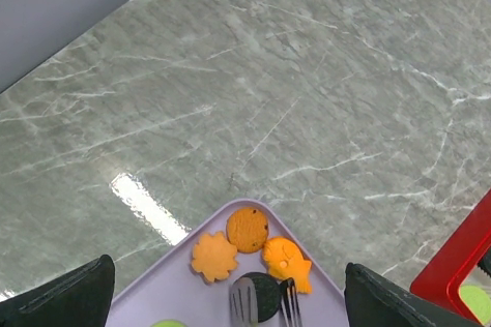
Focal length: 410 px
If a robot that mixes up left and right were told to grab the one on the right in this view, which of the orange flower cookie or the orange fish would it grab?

The orange flower cookie.

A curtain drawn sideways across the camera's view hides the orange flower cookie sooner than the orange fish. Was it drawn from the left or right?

Left.

